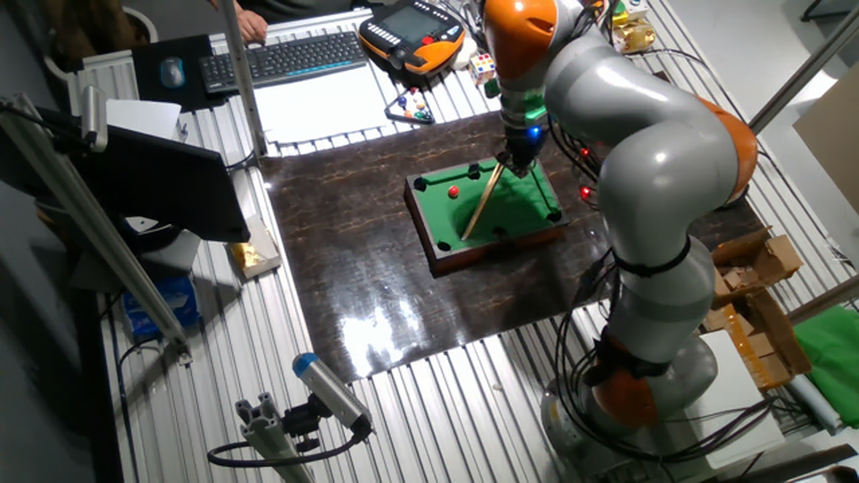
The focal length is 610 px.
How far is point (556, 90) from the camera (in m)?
0.911
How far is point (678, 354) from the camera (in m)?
0.913
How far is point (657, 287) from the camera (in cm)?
85.3
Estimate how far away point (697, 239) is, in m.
0.857
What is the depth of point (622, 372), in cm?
93.6
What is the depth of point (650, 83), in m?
0.853
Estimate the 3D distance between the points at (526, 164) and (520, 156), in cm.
5.1
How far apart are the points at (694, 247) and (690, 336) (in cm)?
15.0
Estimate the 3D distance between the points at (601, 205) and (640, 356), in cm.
25.7
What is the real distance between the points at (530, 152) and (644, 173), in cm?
54.7
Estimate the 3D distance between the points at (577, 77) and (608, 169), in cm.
17.2
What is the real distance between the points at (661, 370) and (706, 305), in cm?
12.1
